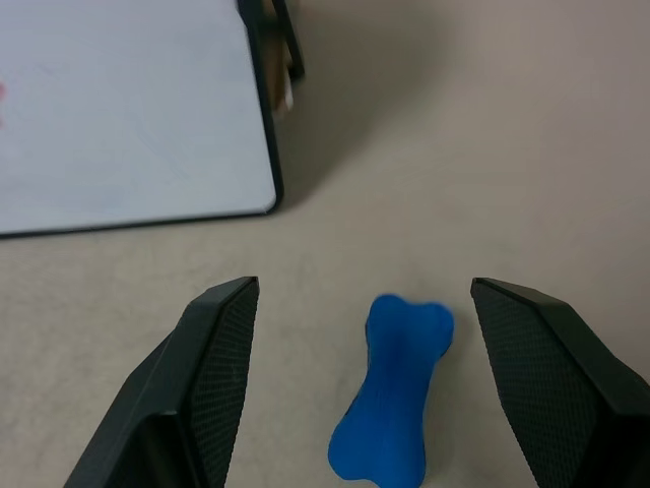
Input: Guess how far the spot at pixel (602, 353) is from the lens.
Output: Close to 6.5 centimetres.
Input: Give me the range from the camera to the spot at pixel (421, 409).
Output: 14.7 centimetres or so.
Input: closer one? the spot at pixel (62, 301) / the spot at pixel (611, 400)
Output: the spot at pixel (611, 400)
Input: How far is the spot at pixel (419, 327) from me, looking through this camera?
Output: 16.1 centimetres or so.
Input: If you stretched a string from the spot at pixel (419, 327) straight to the spot at pixel (421, 409), how long would it be?
Output: I get 3.1 centimetres.
